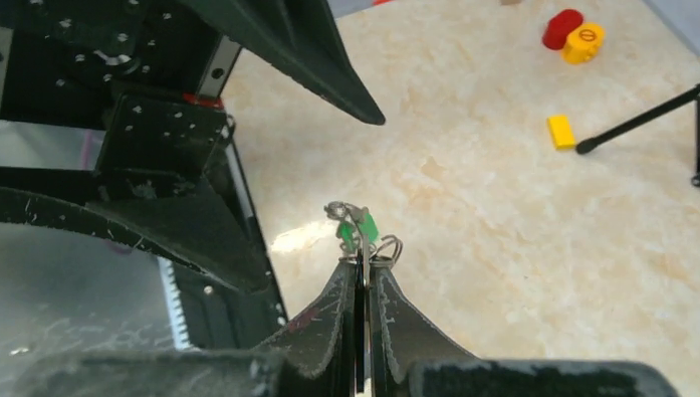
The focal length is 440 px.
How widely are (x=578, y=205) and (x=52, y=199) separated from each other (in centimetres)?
56.0

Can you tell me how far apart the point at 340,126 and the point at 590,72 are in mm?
388

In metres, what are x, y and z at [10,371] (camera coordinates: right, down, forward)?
(-0.392, 0.200, 0.518)

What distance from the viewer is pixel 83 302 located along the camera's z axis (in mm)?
548

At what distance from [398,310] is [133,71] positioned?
15.1 centimetres

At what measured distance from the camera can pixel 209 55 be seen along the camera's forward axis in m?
0.195

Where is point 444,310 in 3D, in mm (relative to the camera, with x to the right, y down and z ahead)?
(113, 133, 508)

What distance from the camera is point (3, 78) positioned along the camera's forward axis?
151mm

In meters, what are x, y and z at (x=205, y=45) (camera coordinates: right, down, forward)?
(-0.062, -0.065, 0.191)

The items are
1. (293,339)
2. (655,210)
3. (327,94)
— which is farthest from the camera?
(655,210)

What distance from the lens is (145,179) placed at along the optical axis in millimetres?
211

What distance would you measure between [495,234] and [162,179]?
16.96 inches

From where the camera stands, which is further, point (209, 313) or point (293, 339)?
point (209, 313)

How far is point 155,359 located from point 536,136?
63.9cm

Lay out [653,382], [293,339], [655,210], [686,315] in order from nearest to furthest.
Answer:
[653,382]
[293,339]
[686,315]
[655,210]

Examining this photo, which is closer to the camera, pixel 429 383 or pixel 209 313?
pixel 429 383

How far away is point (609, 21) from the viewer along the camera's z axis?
68.2 cm

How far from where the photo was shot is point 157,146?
208 mm

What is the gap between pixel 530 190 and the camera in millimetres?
565

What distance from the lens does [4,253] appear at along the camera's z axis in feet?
1.925

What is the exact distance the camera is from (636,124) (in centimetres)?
50.5

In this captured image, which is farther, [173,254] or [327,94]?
[173,254]

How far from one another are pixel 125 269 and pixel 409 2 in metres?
0.597
